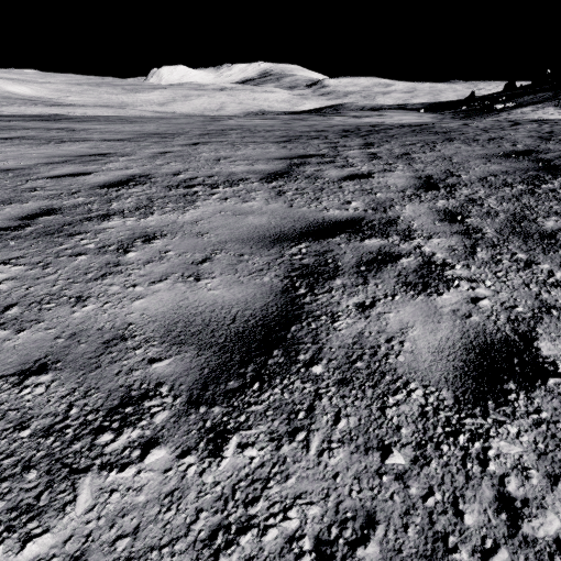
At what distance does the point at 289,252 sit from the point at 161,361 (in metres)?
1.41

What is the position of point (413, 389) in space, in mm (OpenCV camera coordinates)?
(565, 467, 1447)

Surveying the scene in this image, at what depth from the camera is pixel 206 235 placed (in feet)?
10.1

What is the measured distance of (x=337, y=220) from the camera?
343cm

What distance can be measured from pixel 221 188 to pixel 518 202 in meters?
3.49

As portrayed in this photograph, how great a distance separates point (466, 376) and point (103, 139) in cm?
1001

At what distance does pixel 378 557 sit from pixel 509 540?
1.26ft

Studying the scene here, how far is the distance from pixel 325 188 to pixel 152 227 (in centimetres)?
228

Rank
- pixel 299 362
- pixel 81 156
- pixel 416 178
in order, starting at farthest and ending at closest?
pixel 81 156
pixel 416 178
pixel 299 362

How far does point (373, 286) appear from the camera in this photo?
2.25 meters

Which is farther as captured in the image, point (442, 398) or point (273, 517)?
point (442, 398)

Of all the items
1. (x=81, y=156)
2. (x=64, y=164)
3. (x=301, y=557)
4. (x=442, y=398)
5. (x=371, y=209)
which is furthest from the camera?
(x=81, y=156)

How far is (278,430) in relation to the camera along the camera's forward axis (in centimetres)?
128

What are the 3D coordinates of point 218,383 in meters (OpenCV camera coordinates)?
(-0.26, 0.44, 1.50)

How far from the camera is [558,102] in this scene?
30.1 meters

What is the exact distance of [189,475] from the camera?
113 centimetres

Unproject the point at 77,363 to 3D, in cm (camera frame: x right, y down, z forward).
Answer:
(-92, 38, 163)

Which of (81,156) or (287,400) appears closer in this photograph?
(287,400)

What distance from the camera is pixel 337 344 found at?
1.72 meters

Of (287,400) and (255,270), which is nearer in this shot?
(287,400)

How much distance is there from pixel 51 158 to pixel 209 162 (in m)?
2.82

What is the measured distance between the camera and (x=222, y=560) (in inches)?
35.9

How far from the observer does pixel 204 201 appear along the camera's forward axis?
4038 mm
